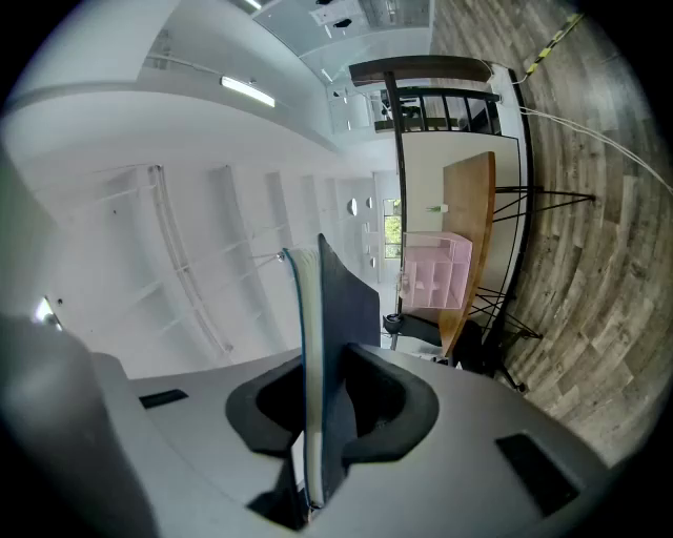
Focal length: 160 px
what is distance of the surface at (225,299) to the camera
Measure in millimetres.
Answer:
2278 mm.
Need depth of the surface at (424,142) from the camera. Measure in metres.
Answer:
0.822 m.
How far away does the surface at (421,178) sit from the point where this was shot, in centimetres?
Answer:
92.9 cm.
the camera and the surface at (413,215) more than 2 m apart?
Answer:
No.
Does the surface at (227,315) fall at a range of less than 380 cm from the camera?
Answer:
Yes.
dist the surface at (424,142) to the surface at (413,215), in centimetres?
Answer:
52.2 cm.
